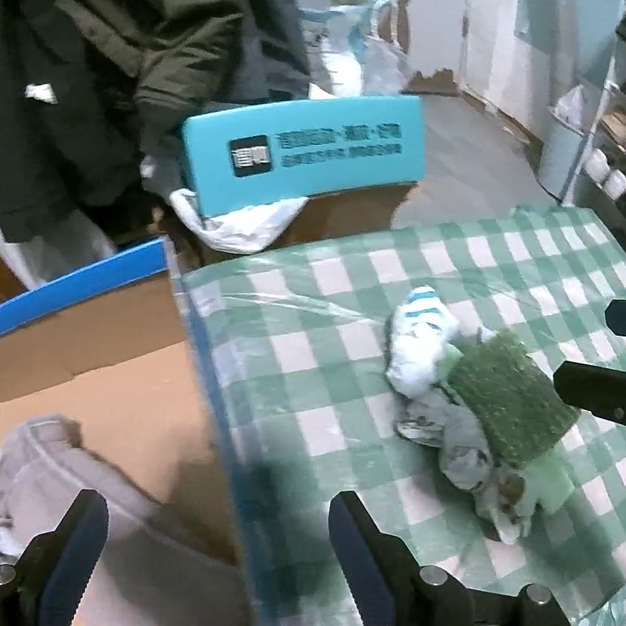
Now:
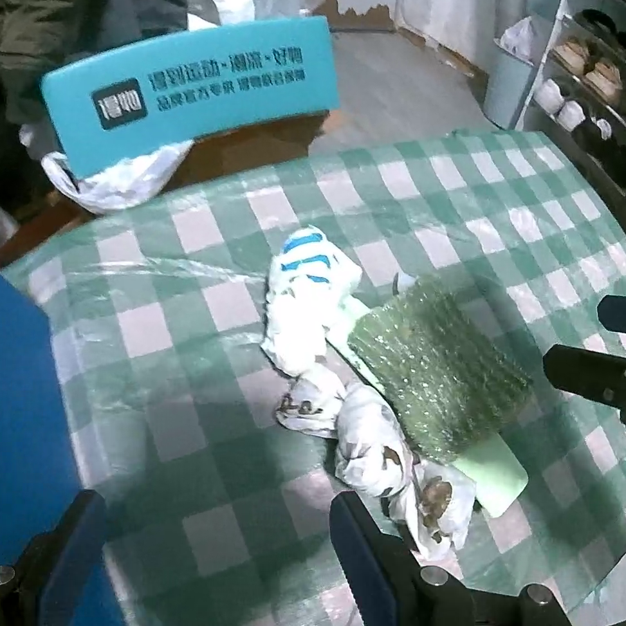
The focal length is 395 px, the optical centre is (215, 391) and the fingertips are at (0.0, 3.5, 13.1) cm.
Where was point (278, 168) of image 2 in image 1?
[393, 234]
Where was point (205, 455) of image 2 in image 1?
[343, 453]
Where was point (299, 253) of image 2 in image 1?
[419, 304]
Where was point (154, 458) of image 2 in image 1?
[306, 452]
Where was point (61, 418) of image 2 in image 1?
[222, 415]
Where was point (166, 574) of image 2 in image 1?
[310, 547]
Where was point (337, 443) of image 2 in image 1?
[441, 450]
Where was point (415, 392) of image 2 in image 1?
[497, 414]
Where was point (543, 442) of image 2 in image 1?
[584, 464]
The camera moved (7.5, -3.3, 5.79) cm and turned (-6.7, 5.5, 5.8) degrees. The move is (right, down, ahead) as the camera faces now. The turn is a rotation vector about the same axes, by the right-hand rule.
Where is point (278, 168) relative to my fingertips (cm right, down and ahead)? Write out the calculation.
Match in image 1: (393, 234)
Lens distortion: too large to triangulate
Estimated depth ≈ 27.9 cm
Right of the camera ≈ 5.0 cm
Down from the camera ≈ -18.0 cm
Offset = (right, down, depth) - fingertips = (5.0, -18.0, 27.9) - (0.0, 3.5, 13.1) = (5.0, -21.5, 14.8) cm
Between the fingers? no
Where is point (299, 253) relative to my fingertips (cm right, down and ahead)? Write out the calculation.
Match in image 1: (419, 304)
Lens distortion: too large to triangulate
Estimated depth ≈ 22.0 cm
Right of the camera ≈ 5.0 cm
Down from the camera ≈ -8.2 cm
Offset = (right, down, depth) - fingertips = (5.0, -8.2, 22.0) - (0.0, 3.5, 13.1) = (5.0, -11.7, 8.9) cm
Between the fingers? no
